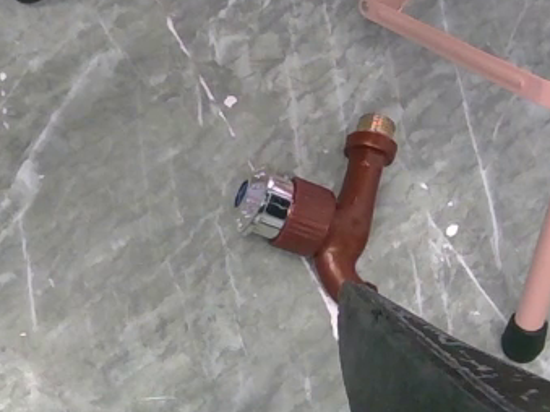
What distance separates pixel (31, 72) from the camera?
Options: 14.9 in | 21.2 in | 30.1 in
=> 14.9 in
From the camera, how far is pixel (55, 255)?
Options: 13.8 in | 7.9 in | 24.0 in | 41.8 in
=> 13.8 in
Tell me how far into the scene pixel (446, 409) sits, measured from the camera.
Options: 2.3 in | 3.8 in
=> 3.8 in
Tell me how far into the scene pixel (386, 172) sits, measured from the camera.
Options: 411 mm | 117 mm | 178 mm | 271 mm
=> 411 mm
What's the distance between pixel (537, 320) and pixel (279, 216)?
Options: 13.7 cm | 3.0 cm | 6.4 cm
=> 13.7 cm
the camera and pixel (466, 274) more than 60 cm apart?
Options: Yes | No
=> No
